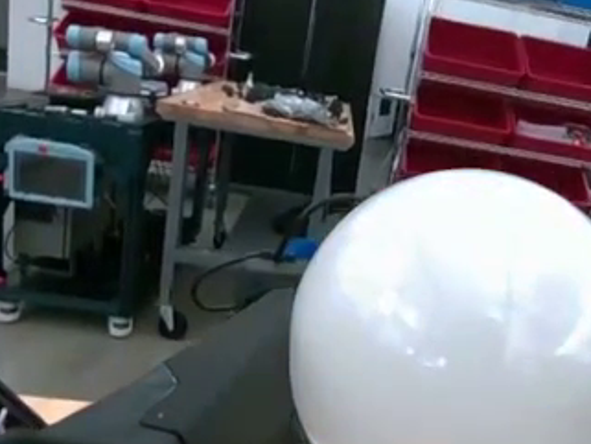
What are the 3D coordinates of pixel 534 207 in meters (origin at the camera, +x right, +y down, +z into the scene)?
(0.036, -0.002, 0.086)

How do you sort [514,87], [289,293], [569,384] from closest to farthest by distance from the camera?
[569,384] < [289,293] < [514,87]

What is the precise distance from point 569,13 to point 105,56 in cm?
230.1

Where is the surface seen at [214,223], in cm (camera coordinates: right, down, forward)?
(-37.0, 0.7, 292.9)

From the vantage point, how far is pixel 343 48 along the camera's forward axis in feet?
12.919

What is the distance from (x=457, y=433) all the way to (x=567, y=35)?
3.708m

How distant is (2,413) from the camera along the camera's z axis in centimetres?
57.9

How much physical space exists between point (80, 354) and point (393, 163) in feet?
6.263

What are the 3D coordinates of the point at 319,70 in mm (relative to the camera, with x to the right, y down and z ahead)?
(170, -1011, 3983)

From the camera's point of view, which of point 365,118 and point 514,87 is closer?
point 514,87

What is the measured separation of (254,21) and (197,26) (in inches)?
16.72

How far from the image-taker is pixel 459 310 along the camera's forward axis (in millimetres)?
77

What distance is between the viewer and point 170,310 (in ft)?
8.317

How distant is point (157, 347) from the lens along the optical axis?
247.2 centimetres

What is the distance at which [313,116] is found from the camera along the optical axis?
239.7 cm

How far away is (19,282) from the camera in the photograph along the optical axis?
258.0 centimetres

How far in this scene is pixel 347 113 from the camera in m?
2.652

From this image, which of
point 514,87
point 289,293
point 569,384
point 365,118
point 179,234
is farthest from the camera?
point 365,118

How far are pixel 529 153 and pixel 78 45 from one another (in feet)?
7.384

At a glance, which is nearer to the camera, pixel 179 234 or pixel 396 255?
pixel 396 255

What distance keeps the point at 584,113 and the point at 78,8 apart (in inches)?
122.03

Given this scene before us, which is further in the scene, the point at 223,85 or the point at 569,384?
the point at 223,85

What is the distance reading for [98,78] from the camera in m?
2.369
